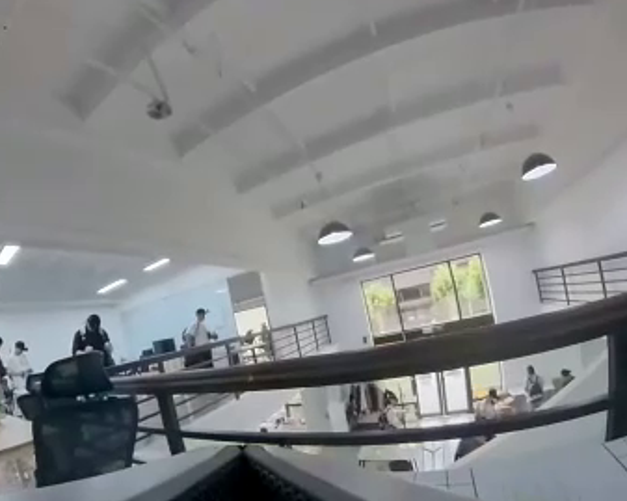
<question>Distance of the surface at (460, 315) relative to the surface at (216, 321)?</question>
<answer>Approximately 510 cm.</answer>
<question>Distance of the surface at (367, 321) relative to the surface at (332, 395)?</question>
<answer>Approximately 203 cm.</answer>
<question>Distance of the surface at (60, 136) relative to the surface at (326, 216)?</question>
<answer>Approximately 507 cm.</answer>
